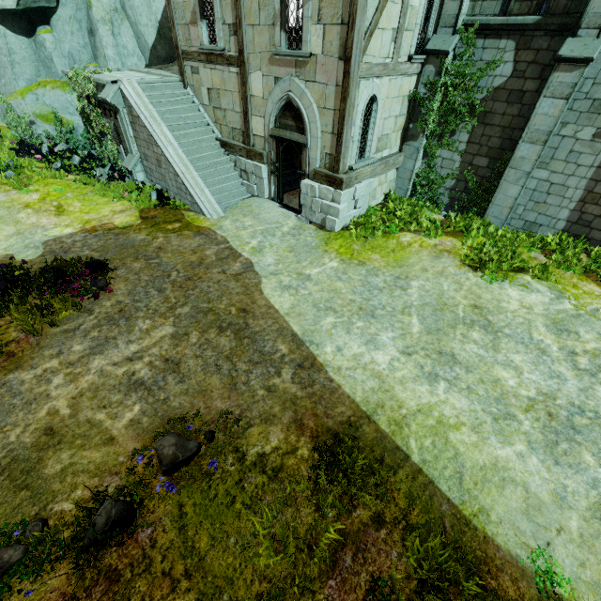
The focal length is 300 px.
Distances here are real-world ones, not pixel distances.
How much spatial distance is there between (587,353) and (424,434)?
4.38 metres

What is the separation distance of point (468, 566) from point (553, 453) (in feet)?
8.50

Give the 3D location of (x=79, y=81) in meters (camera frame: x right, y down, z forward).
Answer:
(-9.26, -9.18, 12.59)

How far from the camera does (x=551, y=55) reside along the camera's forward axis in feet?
27.8

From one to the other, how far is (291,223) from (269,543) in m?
9.37

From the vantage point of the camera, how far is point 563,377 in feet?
20.2

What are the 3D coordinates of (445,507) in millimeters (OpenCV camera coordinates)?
(2137, 3050, 4426)

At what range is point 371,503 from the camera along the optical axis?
14.5ft

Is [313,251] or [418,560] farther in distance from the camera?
[313,251]

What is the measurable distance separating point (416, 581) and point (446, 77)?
509 inches

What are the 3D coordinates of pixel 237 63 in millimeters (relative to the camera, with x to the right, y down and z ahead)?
(-2159, -8076, 10234)

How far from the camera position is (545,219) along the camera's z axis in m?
9.98

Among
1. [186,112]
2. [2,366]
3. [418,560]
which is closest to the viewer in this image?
[418,560]

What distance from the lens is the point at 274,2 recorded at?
8.36 metres

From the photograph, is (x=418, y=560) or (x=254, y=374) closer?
(x=418, y=560)

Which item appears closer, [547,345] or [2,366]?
[2,366]

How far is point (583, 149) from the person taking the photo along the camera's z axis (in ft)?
28.8

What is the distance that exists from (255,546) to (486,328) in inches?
260

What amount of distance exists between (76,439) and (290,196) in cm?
1040

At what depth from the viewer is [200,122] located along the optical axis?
12438 millimetres

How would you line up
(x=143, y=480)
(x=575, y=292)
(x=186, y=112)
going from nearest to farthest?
(x=143, y=480), (x=575, y=292), (x=186, y=112)

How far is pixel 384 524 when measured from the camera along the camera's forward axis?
4.25 meters

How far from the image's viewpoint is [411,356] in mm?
6559
